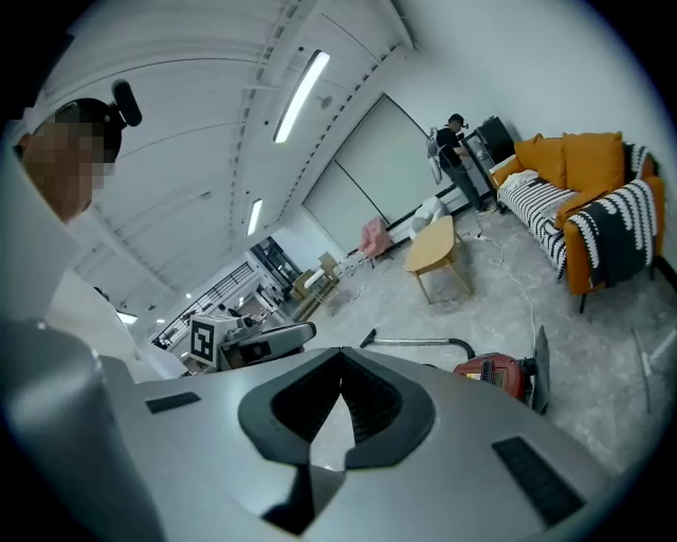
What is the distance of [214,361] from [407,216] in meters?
3.687

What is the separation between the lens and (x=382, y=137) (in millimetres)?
2451

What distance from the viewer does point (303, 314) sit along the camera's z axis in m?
4.233

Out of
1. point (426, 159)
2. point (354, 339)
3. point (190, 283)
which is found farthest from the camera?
point (190, 283)

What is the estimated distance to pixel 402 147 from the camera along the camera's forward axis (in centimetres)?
240.1

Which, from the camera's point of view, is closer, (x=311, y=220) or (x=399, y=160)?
(x=399, y=160)

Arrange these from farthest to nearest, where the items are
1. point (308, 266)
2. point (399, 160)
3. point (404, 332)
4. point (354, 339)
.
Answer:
1. point (308, 266)
2. point (399, 160)
3. point (354, 339)
4. point (404, 332)

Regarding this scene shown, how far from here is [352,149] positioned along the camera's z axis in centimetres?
289.2

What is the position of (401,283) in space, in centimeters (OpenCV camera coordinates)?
(89.7, 15.9, 217.8)

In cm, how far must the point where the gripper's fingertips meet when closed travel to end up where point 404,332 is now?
151.7

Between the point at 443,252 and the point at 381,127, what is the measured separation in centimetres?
282.8

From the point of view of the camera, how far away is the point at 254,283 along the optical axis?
6044mm

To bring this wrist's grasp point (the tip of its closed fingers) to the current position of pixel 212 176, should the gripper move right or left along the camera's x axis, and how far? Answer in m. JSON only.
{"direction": "left", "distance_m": 1.713}

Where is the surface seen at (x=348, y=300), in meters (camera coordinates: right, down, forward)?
(0.205, 0.560, 3.141)

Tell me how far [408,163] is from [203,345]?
11.570 ft

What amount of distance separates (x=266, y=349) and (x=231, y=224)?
12.276ft

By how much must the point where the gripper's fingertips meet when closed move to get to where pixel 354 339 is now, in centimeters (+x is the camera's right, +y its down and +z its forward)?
(21.4, 78.4, 179.0)

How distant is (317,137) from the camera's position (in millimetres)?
2660

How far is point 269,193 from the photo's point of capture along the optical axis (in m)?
3.255

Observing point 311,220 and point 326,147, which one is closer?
point 326,147

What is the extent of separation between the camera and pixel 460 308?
110.6 cm

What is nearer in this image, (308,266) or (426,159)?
(426,159)

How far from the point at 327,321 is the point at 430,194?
317.6 centimetres

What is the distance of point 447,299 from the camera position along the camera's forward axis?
50.86 inches

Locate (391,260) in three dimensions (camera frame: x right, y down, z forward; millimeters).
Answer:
(1087, -223, 3139)

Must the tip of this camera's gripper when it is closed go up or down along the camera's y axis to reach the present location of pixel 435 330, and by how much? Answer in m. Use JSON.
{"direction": "down", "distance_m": 0.425}

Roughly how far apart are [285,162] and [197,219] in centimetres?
192.2
